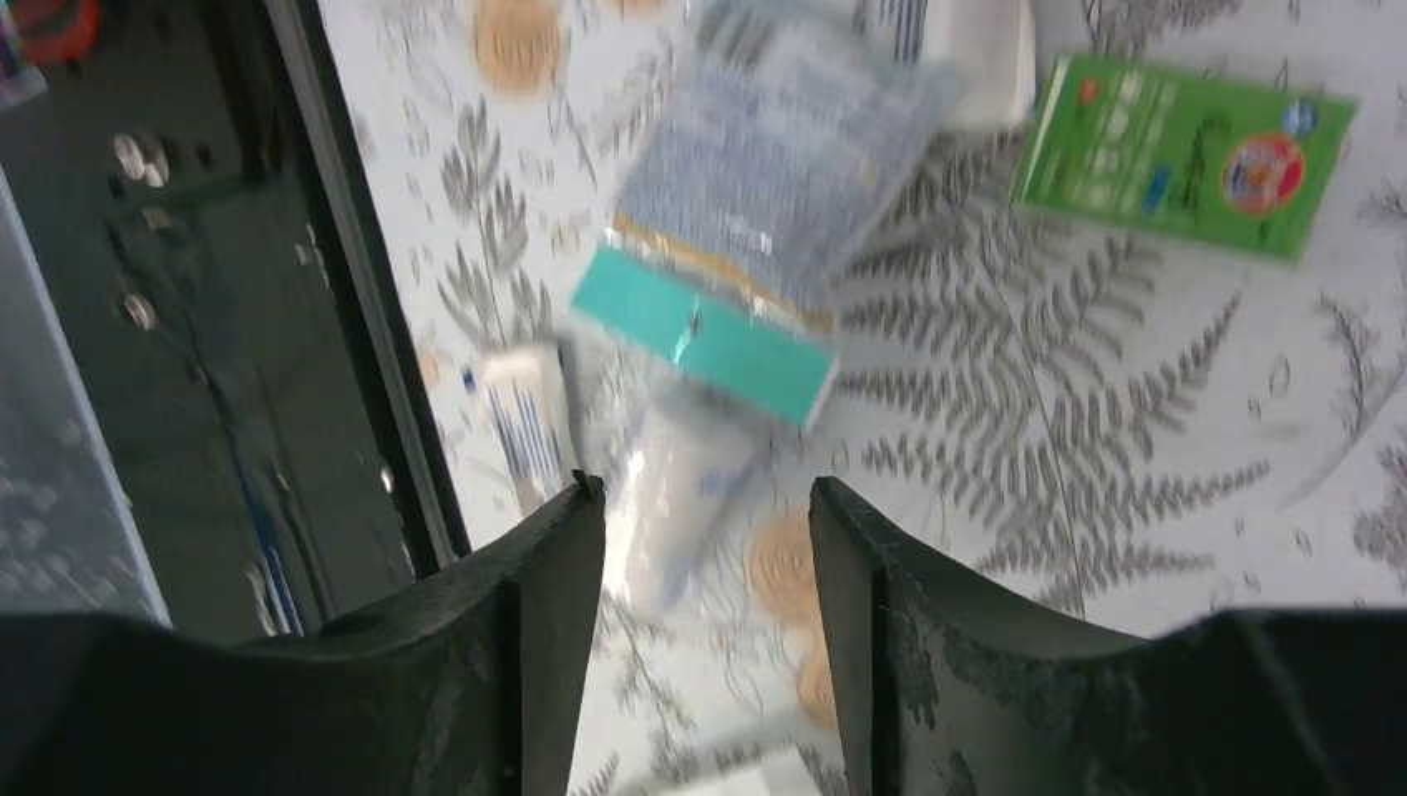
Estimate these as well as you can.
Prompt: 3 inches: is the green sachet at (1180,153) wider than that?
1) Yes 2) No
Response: 2) No

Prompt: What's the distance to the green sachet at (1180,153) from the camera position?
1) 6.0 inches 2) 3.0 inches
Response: 1) 6.0 inches

